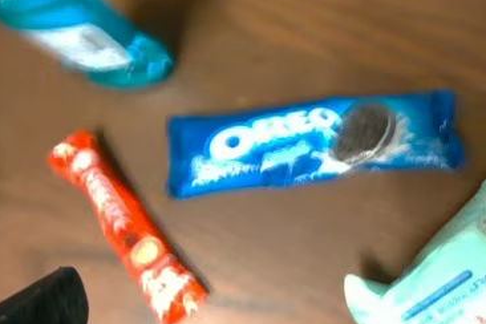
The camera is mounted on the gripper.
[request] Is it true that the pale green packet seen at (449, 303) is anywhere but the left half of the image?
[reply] yes
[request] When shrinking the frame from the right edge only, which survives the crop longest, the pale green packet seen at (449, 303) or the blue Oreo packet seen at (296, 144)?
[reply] the blue Oreo packet
